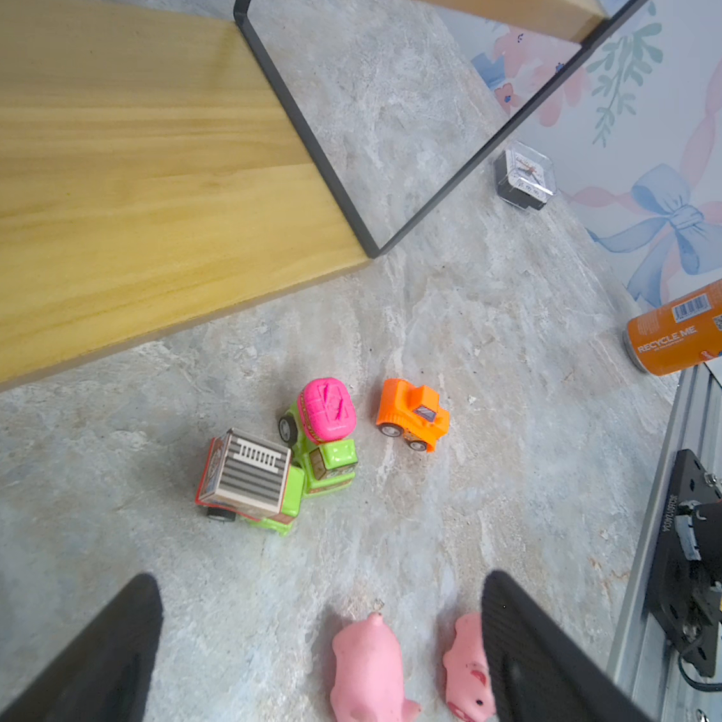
the pink-green car at (325, 427) offset from gripper (L/R): 0.4 centimeters to the right
the grey-green car at (248, 480) side-to-side offset: 2.8 centimeters to the left
sideways move to the orange car at (414, 413): 5.6 centimeters to the right
distance from camera to the grey-green car at (248, 480): 17.2 centimeters
